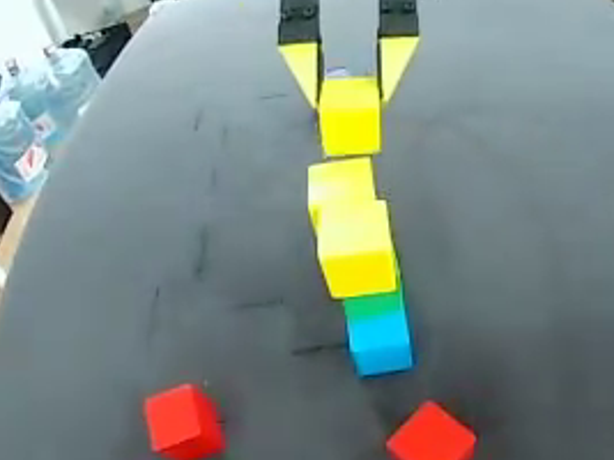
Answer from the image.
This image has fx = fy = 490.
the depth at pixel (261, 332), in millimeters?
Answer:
290 mm
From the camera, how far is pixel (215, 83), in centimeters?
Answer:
50.7 cm
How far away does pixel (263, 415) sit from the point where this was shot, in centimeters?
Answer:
25.4 cm
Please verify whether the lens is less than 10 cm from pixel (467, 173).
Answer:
no
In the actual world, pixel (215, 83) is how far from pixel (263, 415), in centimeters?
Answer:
37.0 cm
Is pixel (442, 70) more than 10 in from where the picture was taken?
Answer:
yes
